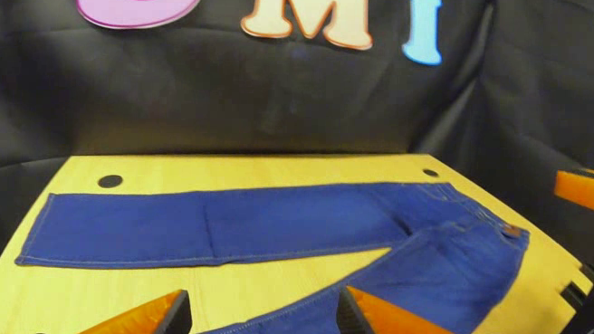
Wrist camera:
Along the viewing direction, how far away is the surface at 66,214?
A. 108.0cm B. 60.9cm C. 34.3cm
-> C. 34.3cm
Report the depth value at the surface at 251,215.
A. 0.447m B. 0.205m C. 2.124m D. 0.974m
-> A. 0.447m
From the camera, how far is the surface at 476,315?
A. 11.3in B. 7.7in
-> A. 11.3in
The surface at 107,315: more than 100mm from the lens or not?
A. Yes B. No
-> A. Yes
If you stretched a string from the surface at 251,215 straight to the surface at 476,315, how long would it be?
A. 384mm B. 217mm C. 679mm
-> A. 384mm
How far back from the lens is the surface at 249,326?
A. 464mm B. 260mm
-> B. 260mm
